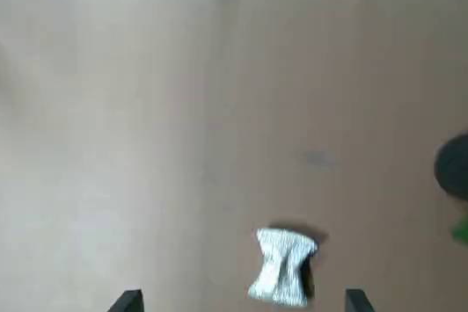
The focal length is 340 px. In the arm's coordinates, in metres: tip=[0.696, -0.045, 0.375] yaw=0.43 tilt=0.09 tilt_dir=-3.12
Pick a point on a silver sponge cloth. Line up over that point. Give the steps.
Silver sponge cloth: pixel (285, 247)
Spot straight below the gripper: (282, 190)
Error right in the image ≈ 0.005 m
Error up in the image ≈ -0.087 m
Image right, in the arm's axes = (cos(yaw), sin(yaw)) = (cos(0.43), sin(0.43)) = (0.909, 0.417)
Image up, in the arm's axes = (-sin(yaw), cos(yaw)) = (-0.417, 0.909)
Move = error right * image right + error up * image up = 0.005 * (0.909, 0.417) + (-0.087) * (-0.417, 0.909) = (0.041, -0.077) m
Goal = tip + move = (0.696, -0.045) + (0.041, -0.077) = (0.737, -0.122) m
Length of the move = sqrt(0.041^2 + (-0.077)^2) = 0.087 m
Already lined up (within 0.02 m)? 0.087 >= 0.02, so no
